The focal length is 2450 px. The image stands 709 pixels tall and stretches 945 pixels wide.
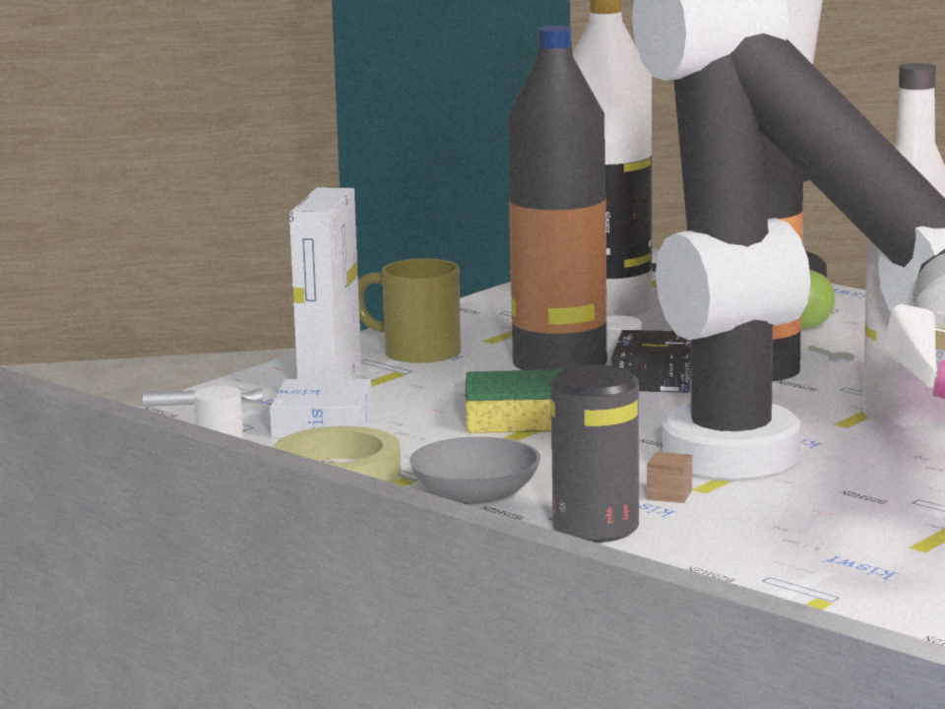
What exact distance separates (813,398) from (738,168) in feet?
1.020

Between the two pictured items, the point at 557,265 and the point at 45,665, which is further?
the point at 557,265

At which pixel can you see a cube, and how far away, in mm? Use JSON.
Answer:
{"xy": [669, 477], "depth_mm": 1913}

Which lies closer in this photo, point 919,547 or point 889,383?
point 919,547

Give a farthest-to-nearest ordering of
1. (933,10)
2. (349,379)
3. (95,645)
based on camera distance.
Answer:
(933,10) → (349,379) → (95,645)

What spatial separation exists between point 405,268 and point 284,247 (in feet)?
10.173

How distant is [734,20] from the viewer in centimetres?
189.8

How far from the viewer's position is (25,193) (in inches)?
208.45

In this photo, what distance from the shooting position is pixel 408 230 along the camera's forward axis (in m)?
3.985

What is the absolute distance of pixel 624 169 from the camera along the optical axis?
2.363 m

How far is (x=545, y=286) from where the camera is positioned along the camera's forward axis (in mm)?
2212

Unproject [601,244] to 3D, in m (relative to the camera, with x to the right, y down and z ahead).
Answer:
(0.117, -0.100, 2.224)

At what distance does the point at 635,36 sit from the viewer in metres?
1.954

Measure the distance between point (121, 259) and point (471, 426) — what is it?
3.378 metres

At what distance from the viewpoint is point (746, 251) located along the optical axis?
1929mm

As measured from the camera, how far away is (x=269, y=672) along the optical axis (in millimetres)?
1584

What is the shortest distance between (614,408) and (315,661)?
36.4 centimetres

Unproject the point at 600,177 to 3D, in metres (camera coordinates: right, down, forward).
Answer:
(0.116, -0.159, 2.205)
